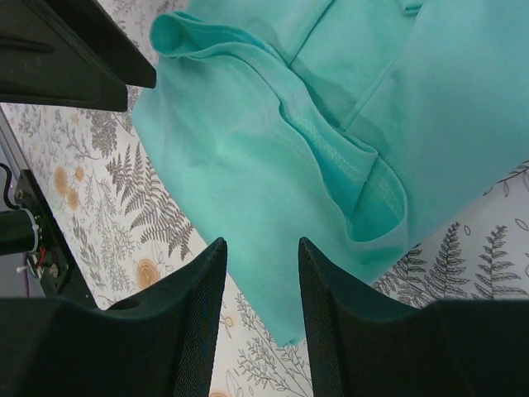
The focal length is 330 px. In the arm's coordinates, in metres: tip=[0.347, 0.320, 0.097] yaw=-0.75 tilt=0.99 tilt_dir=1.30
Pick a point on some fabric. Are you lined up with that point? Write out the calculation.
Fabric: at (267, 169)
Spot straight below the gripper: (314, 232)
Error right in the image ≈ -0.034 m
Error up in the image ≈ 0.038 m
Image right, in the arm's axes = (cos(yaw), sin(yaw)) = (cos(-0.75), sin(-0.75)) = (0.732, -0.682)
Image up, in the arm's axes = (-sin(yaw), cos(yaw)) = (0.682, 0.732)
Move = error right × image right + error up × image up = -0.034 × (0.732, -0.682) + 0.038 × (0.682, 0.732) = (0.001, 0.051) m
Goal = tip + move = (0.347, 0.320) + (0.001, 0.051) = (0.348, 0.371) m
Length of the move = √(0.001² + 0.051²) = 0.051 m
Lined up (within 0.02 m)? 0.051 ≥ 0.02, so no
